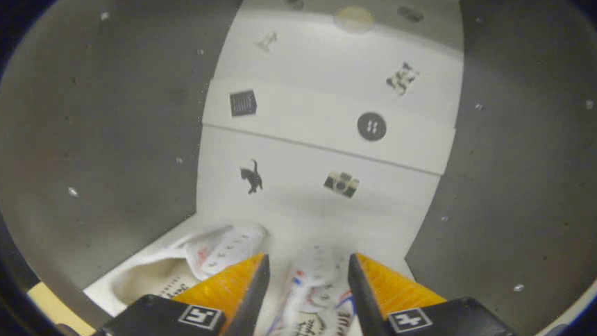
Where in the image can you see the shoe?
[309, 318]

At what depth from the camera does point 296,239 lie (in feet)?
1.04

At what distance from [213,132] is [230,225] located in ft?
0.49

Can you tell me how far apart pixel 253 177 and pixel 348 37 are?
26.0 centimetres

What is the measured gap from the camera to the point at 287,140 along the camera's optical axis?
0.961 ft

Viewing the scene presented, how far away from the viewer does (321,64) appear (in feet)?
0.88

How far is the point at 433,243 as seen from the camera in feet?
0.79

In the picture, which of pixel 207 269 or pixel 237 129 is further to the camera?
pixel 237 129

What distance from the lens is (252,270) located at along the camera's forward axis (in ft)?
0.40

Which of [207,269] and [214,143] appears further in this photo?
[214,143]

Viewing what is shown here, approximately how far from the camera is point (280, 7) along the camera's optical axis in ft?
0.84

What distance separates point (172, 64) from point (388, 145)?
0.28m

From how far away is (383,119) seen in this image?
0.27m

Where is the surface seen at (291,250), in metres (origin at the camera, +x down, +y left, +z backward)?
(0.135, 0.010, -0.304)

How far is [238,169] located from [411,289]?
0.893ft

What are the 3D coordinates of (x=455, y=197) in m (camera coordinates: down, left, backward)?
(0.039, -0.187, -0.224)

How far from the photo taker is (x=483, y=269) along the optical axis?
0.430ft
